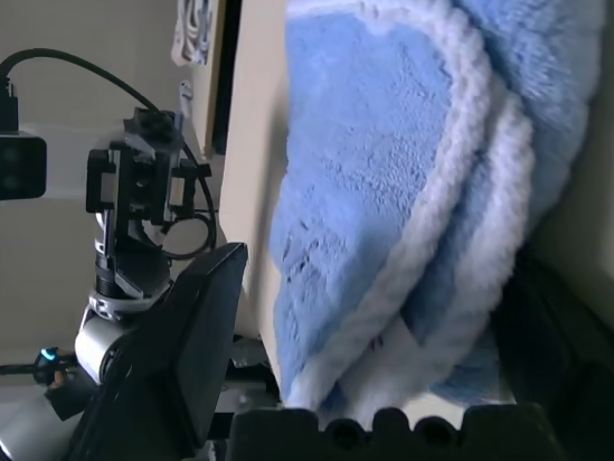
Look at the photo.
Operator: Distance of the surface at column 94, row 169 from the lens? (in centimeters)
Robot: The camera is 30.0 centimeters from the surface at column 94, row 169.
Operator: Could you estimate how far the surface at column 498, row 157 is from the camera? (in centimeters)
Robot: Its depth is about 9.7 centimeters.
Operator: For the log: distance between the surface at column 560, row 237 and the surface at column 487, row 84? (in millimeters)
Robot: It's about 42 millimeters.
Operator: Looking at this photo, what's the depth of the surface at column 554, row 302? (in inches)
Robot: The surface at column 554, row 302 sits about 3.4 inches away.
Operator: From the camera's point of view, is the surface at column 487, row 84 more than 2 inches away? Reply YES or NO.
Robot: YES.
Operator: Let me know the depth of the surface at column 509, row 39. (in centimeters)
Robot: That's 9.8 centimeters.
